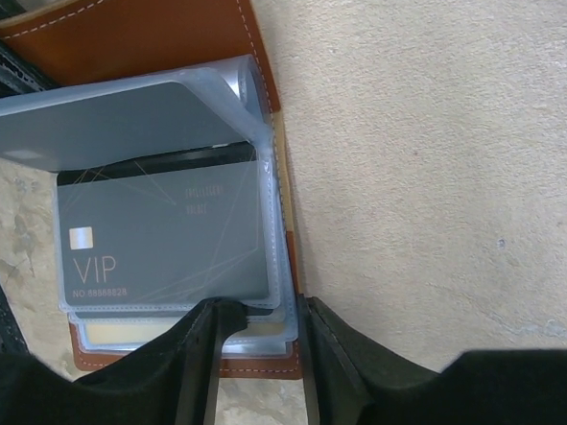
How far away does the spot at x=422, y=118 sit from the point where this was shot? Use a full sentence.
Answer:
The depth of the spot at x=422, y=118 is 13.7 centimetres.
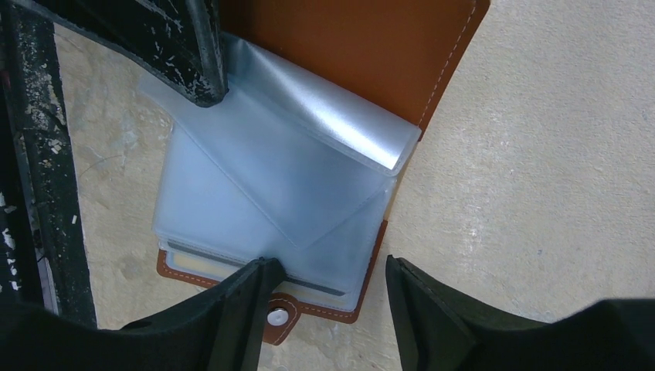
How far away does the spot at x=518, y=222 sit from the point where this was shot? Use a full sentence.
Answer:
The depth of the spot at x=518, y=222 is 15.5 centimetres.
